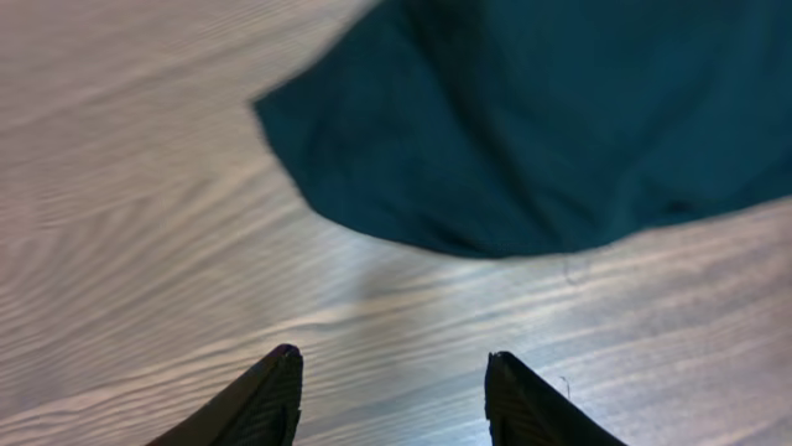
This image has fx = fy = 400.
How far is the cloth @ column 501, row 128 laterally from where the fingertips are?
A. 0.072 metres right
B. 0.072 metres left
A

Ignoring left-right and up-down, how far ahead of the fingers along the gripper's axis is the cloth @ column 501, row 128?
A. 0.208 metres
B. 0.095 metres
A

